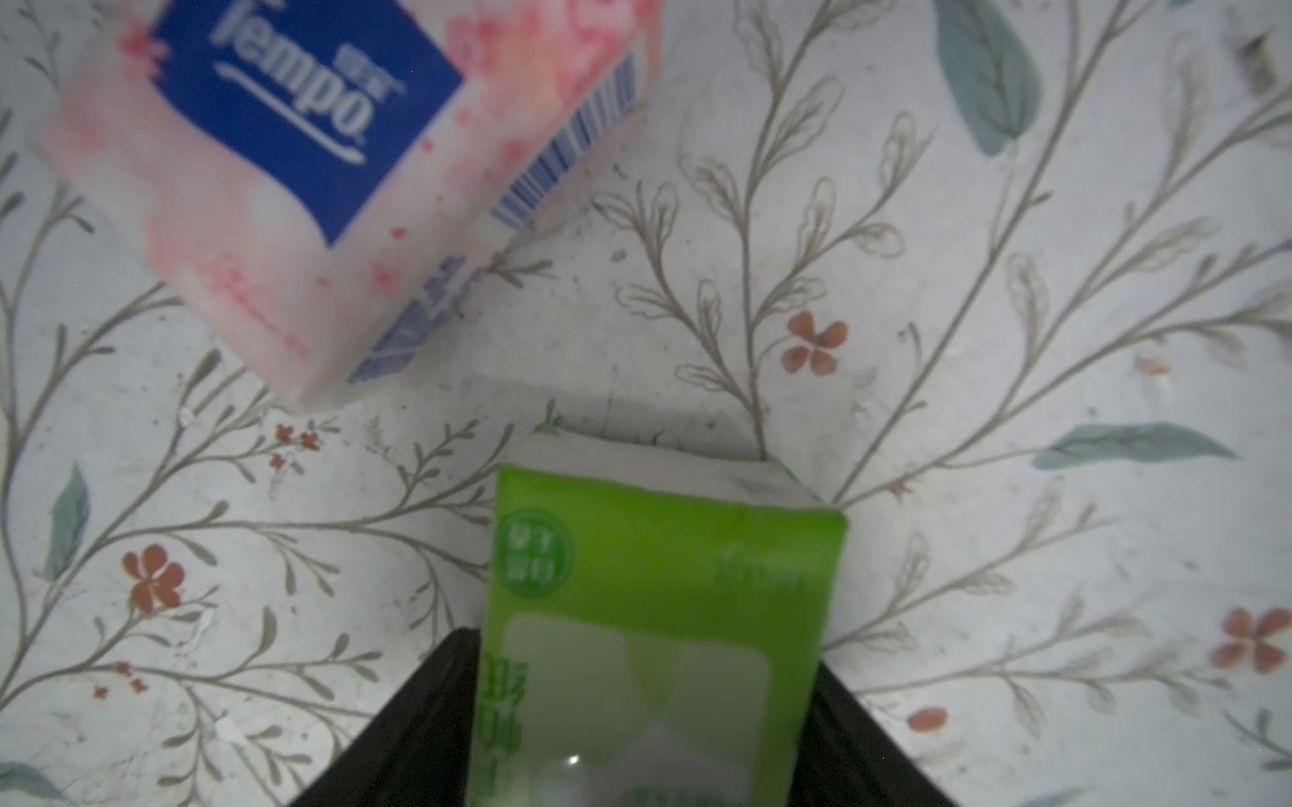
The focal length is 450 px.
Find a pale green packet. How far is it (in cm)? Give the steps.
Location: (666, 559)
Endpoints: (486, 616), (818, 649)
Span in pixels = sqrt((818 - 486)^2 + (649 - 616)^2) = 334 px
Real span: about 5.0 cm
Depth = focal length * real span / span in pixels = 450 * 5.0 / 334 = 6.7 cm
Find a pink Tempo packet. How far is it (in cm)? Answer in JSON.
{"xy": [320, 152], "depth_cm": 6.2}
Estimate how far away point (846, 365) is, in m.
0.09
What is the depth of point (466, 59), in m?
0.06
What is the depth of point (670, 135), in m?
0.09
